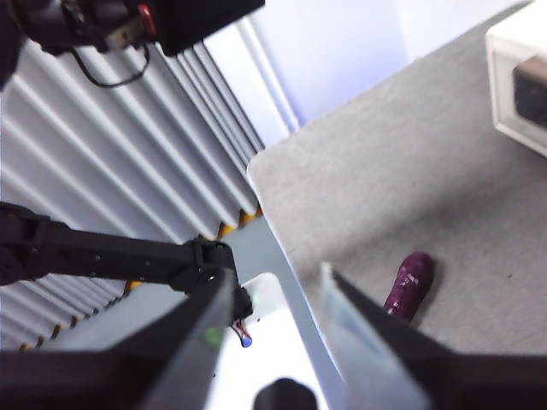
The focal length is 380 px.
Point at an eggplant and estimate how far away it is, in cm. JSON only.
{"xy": [410, 284], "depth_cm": 51.0}
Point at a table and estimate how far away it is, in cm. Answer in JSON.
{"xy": [402, 179], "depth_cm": 68.1}
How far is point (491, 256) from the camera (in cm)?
52.5
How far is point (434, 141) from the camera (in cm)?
71.0
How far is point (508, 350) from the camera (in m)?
0.44
